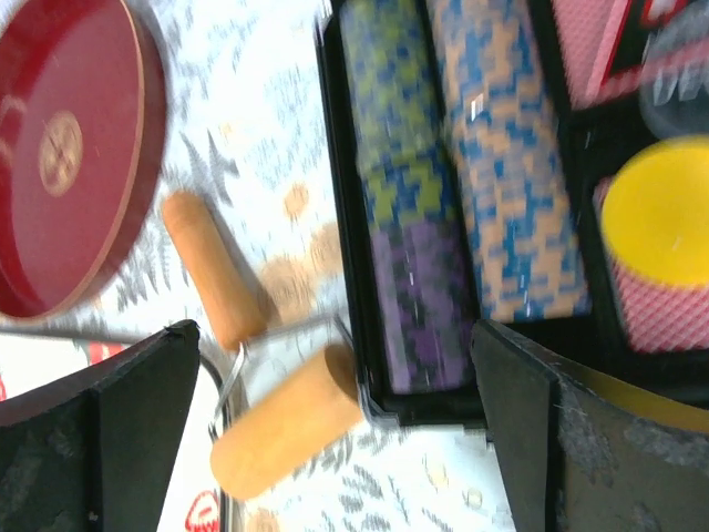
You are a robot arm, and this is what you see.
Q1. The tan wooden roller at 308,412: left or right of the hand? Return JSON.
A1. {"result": "left"}

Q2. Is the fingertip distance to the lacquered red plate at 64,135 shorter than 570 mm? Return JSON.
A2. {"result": true}

